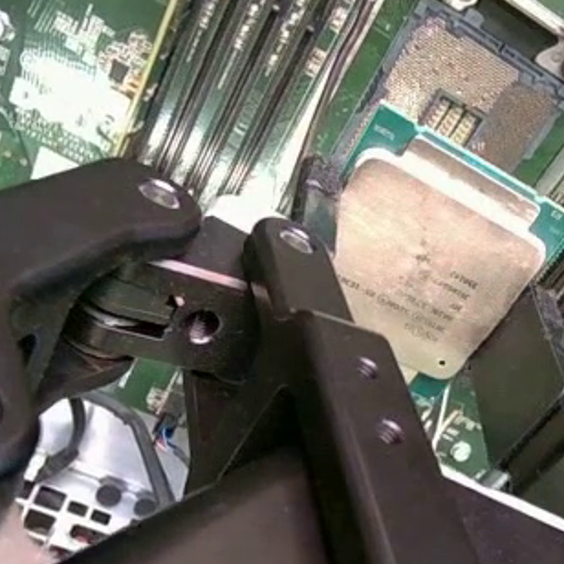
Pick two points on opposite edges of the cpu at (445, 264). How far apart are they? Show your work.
Physical size ≈ 4.3 cm
Endpoints: (338, 196), (510, 305)
Apparent size = √((510 - 338)² + (305 - 196)²) = 204 px
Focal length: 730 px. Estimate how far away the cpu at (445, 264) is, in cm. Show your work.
Distance from the camera = focal length · physical size / apparent size = 730 · 4.3 / 204 = 15.4 cm
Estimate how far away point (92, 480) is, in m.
0.310
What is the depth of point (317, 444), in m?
0.081
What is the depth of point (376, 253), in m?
0.146
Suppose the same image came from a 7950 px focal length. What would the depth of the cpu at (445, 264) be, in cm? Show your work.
Distance from the camera = focal length · physical size / apparent size = 7950 · 4.3 / 204 = 167.6 cm
